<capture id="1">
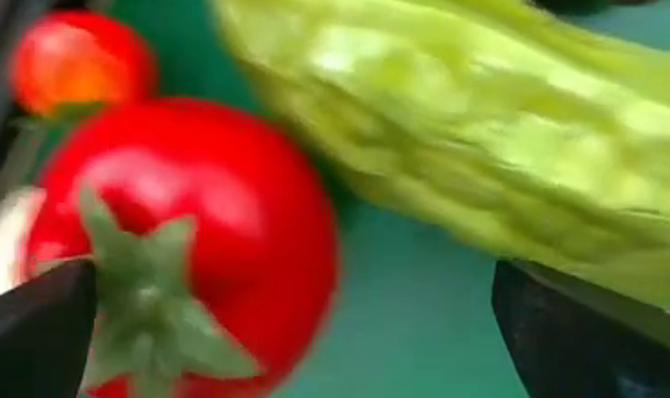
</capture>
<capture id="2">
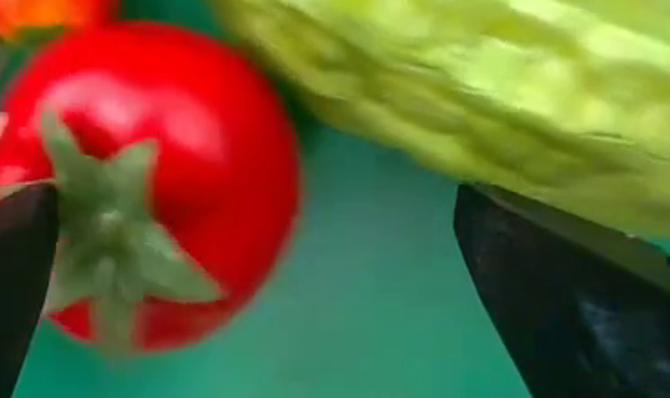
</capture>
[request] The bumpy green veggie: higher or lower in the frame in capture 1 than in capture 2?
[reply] Lower.
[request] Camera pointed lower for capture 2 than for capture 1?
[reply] Yes.
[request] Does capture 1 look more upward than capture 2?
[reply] Yes.
